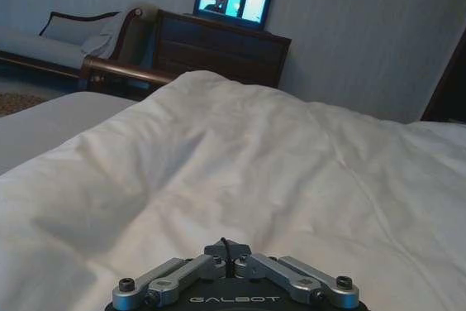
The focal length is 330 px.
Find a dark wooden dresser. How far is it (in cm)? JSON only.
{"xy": [192, 43], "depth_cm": 279.8}
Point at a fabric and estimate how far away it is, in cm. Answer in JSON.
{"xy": [360, 196], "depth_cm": 51.5}
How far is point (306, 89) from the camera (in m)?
3.33
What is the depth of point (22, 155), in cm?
79.5
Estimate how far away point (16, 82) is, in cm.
292.4
